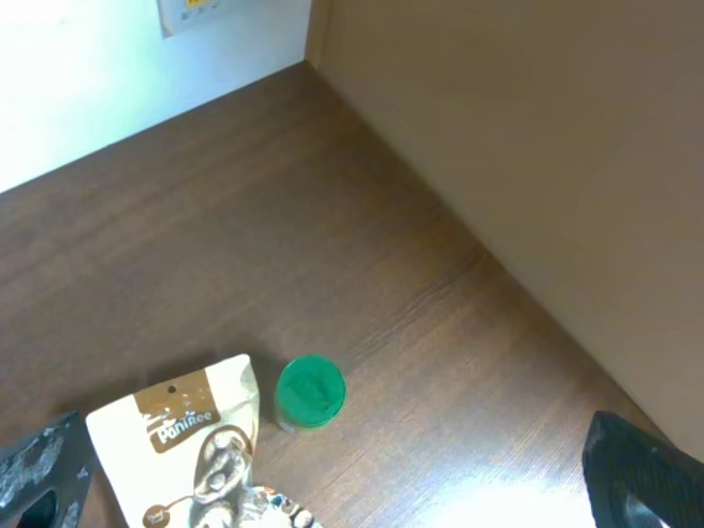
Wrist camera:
Depth estimate for the point at (123, 411), please.
(a) 74.0 cm
(b) 43.4 cm
b

Depth estimate for the point at (107, 304), please.
(a) 29.5 cm
(b) 52.5 cm
b

Depth estimate for the point at (248, 468), please.
(a) 45.5 cm
(b) 67.9 cm
a

Depth estimate for the point at (616, 138), please.
(a) 73.0 cm
(b) 46.2 cm
b

Depth estimate for the point at (357, 109), please.
(a) 73.2 cm
(b) 111.2 cm
a

Depth estimate for the point at (364, 135), please.
(a) 109.2 cm
(b) 71.5 cm
(c) 46.7 cm
b

what is distance of the point at (357, 273) to the camera
(a) 60.9 cm
(b) 95.0 cm
a

Now find how far the point at (357, 109) is from the point at (248, 468).
(a) 106.2 cm
(b) 52.7 cm
b

